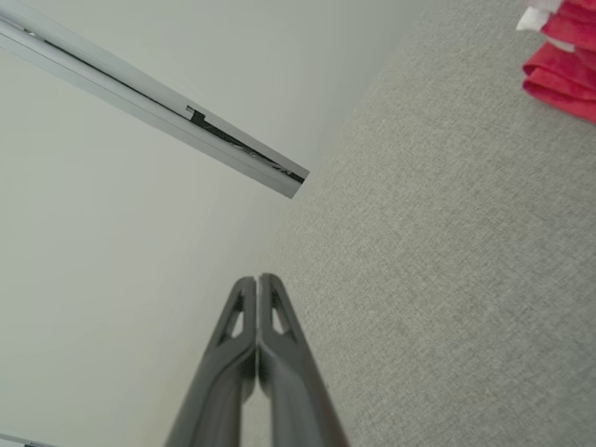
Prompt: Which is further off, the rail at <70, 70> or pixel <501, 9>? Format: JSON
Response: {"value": "rail at <70, 70>"}

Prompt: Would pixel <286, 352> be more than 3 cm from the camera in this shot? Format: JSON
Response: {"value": true}

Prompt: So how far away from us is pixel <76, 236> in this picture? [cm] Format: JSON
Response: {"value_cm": 69.3}

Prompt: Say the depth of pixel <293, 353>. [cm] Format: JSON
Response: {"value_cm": 7.3}

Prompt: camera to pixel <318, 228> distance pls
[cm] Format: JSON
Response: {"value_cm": 32.7}

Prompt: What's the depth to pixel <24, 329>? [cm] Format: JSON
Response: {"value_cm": 74.8}

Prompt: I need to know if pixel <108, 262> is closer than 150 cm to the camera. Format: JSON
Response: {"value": true}

